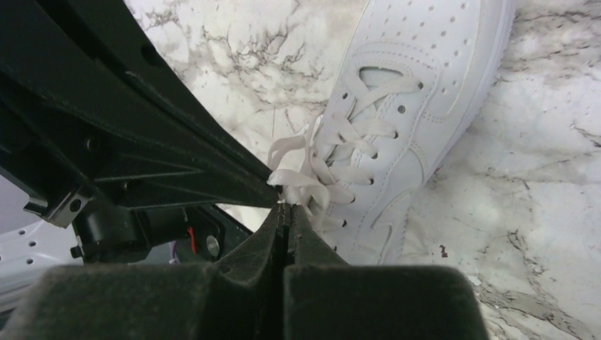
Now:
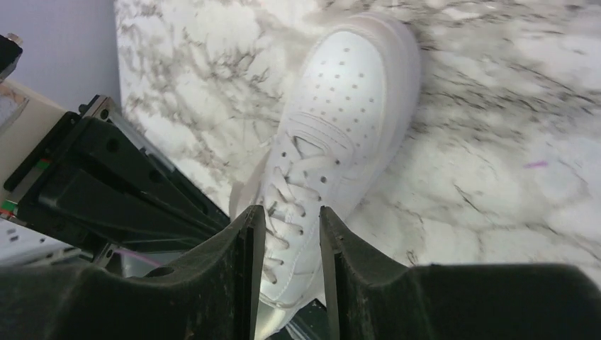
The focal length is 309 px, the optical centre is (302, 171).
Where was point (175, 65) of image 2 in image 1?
[191, 69]
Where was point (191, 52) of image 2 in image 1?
[210, 49]
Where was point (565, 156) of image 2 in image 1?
out of view
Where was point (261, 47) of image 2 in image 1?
[296, 23]
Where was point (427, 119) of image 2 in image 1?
[527, 52]
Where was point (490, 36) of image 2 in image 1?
out of view
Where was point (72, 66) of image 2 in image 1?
hidden
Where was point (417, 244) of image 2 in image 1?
[522, 219]
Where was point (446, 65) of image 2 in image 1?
out of view
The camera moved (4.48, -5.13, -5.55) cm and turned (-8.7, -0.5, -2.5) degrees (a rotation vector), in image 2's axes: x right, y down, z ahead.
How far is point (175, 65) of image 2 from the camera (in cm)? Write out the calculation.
Match in image 1: (191, 69)
Lens distortion: small
Corrected for the turn = (191, 69) rotated by (8.7, 0.5, 2.5) degrees = (193, 9)
Shift in y = 9 - 65 = -56 px
Pixels from centre = 9 - 171 = -162 px
Depth = (focal length · move down - pixels from centre · move ahead) / shift = (309 · (-5.13) - (-162) · (-5.55)) / (-56) = (-1585.17 - 899.1) / (-56) = -2484.27 / (-56) = 44.4 cm
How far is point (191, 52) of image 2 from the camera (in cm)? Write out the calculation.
Match in image 1: (210, 49)
Lens distortion: small
Corrected for the turn = (210, 49) rotated by (8.7, 0.5, 2.5) degrees = (213, -13)
Shift in y = -13 - 52 = -65 px
Pixels from centre = -13 - 171 = -184 px
Depth = (focal length · move down - pixels from centre · move ahead) / shift = (309 · (-5.13) - (-184) · (-5.55)) / (-65) = (-1585.17 - 1021.2) / (-65) = -2606.37 / (-65) = 40.1 cm
